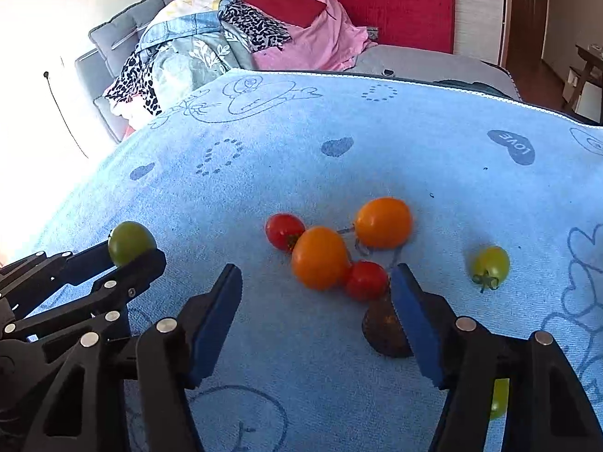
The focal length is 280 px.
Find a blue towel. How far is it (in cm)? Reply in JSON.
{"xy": [300, 407], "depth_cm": 12.5}
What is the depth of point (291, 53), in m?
1.158
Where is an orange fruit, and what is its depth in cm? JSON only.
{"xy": [382, 222], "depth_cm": 18.4}
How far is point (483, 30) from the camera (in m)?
2.250
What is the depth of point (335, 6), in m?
1.717
